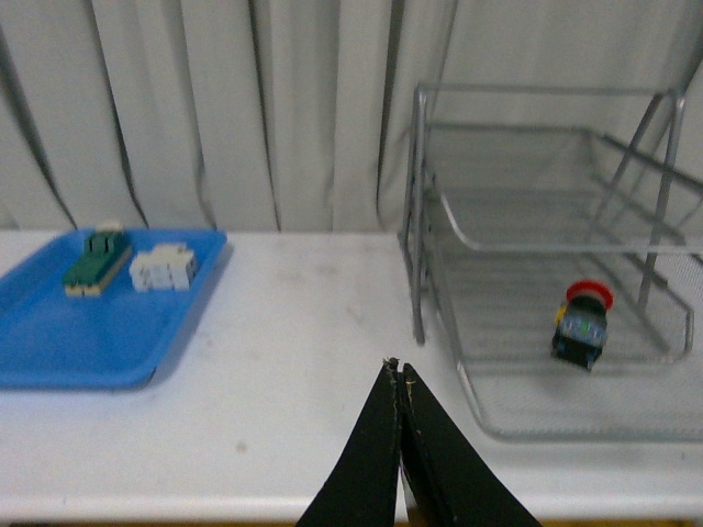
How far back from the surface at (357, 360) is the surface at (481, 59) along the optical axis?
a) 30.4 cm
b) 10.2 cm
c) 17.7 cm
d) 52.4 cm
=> b) 10.2 cm
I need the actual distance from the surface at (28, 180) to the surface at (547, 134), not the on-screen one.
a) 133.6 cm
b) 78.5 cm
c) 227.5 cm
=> b) 78.5 cm
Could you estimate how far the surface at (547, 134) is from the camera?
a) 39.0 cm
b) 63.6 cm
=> b) 63.6 cm
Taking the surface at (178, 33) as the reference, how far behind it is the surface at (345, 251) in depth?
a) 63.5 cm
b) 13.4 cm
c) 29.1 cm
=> b) 13.4 cm
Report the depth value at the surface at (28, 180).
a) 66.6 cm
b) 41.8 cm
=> a) 66.6 cm
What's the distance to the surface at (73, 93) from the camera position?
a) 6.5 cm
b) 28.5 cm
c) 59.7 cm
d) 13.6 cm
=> c) 59.7 cm
